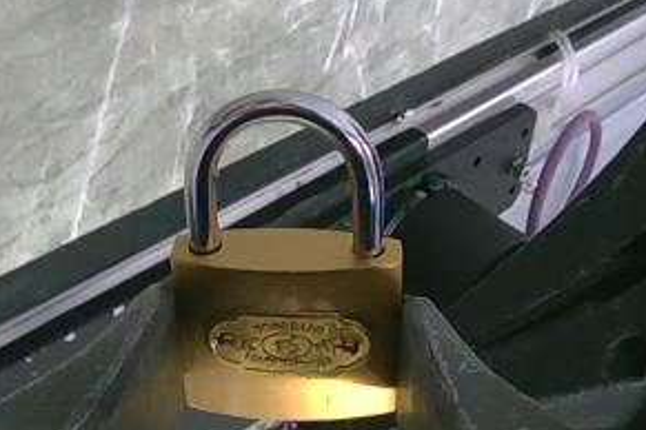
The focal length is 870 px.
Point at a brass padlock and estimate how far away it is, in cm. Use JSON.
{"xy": [287, 311], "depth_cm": 13.8}
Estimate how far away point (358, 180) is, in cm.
13.1
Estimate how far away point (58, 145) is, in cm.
27.5
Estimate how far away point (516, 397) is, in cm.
9.7
